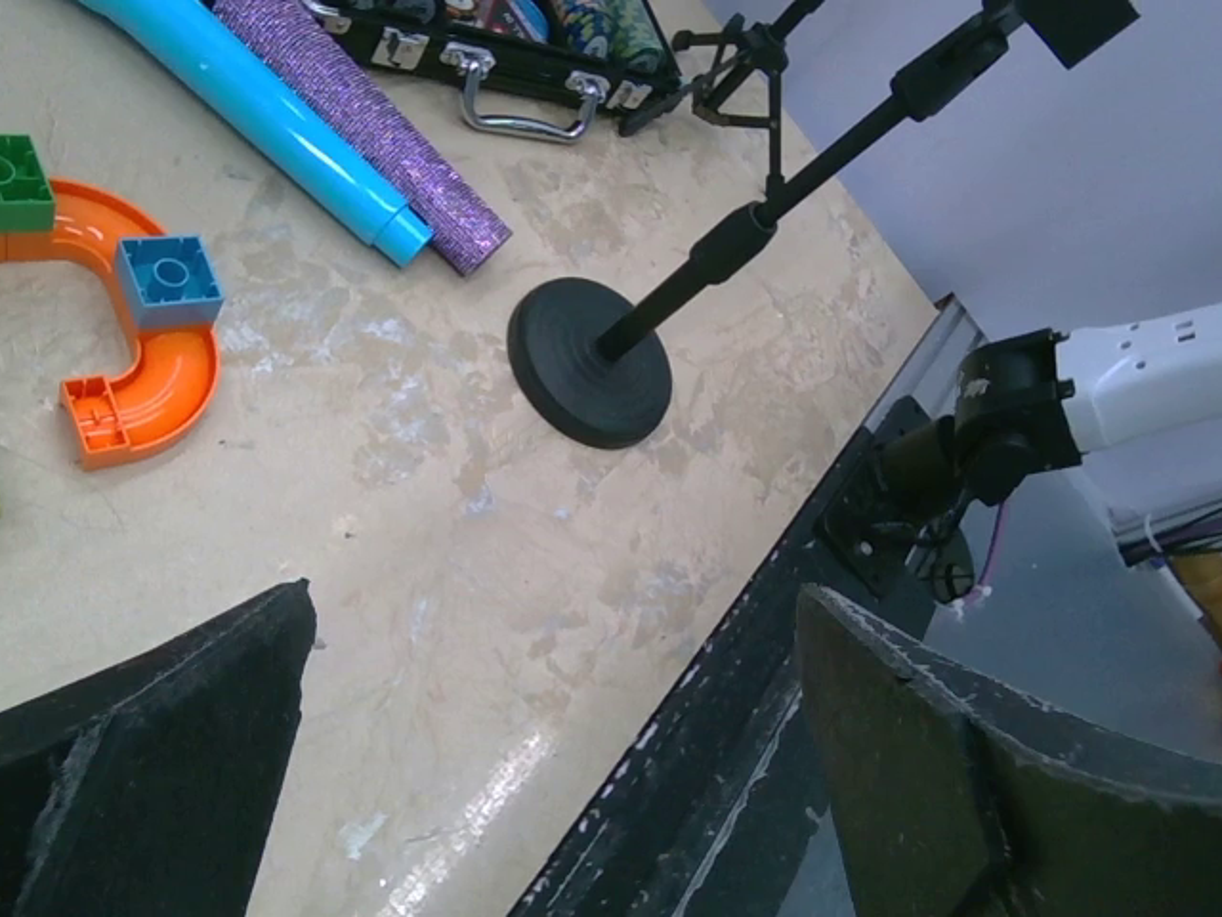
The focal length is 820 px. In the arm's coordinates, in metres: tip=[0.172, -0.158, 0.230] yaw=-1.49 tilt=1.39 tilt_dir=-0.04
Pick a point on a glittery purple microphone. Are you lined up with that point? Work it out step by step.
Glittery purple microphone: pixel (407, 151)
Where the gripper would land if it went straight down: (255, 769)
Error right in the picture ≈ 0.009 m
Error up in the picture ≈ 0.305 m
Picture right, in the arm's axes = (cos(yaw), sin(yaw)) = (cos(-1.49), sin(-1.49)) = (0.081, -0.997)
Picture up, in the arm's axes = (-sin(yaw), cos(yaw)) = (0.997, 0.081)
Move = error right × picture right + error up × picture up = 0.009 × (0.081, -0.997) + 0.305 × (0.997, 0.081) = (0.305, 0.016) m
New position = tip + move = (0.172, -0.158) + (0.305, 0.016) = (0.477, -0.142) m
Distance to move = √(0.305² + 0.016²) = 0.305 m
Lined up (within 0.02 m)? 0.305 ≥ 0.02, so no
